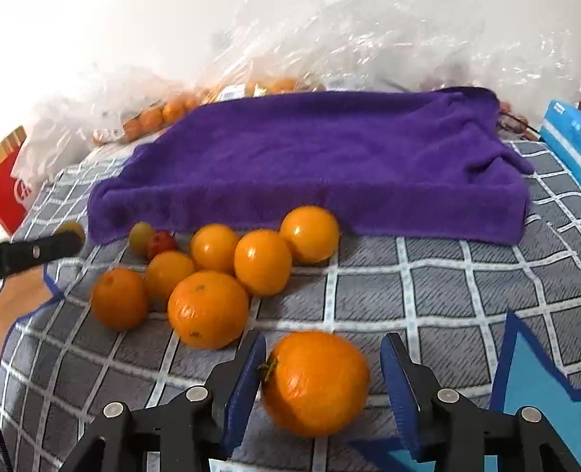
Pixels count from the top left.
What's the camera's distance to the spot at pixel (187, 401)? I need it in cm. 6.8 centimetres
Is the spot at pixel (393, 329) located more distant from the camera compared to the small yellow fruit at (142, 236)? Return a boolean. False
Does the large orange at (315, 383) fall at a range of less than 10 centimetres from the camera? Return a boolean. True
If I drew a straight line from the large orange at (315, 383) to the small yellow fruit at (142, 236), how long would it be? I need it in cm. 16.8 centimetres
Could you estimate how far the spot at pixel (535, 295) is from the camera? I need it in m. 0.121 metres
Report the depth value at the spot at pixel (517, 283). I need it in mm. 132 millimetres
